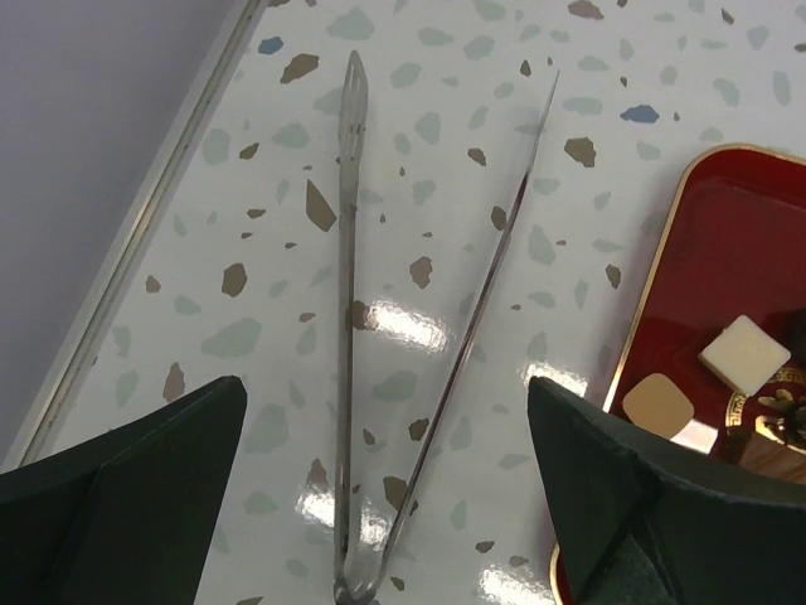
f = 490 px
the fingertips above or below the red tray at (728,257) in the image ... Below.
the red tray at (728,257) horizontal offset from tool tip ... Right: 168 mm.
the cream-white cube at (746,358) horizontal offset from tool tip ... Right: 159 mm.
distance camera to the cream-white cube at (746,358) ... 218 mm.
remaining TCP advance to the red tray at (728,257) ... 99 mm.
